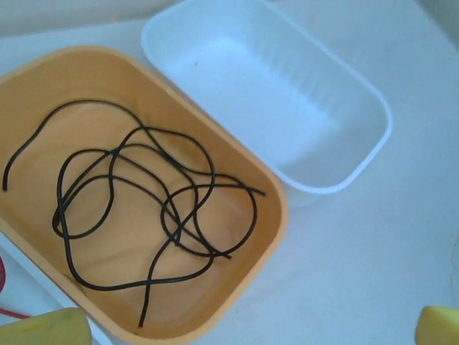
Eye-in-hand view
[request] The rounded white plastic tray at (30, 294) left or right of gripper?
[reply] left
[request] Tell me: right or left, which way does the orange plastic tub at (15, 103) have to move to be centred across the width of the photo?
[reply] right
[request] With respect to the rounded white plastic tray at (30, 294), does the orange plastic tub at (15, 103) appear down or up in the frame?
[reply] up
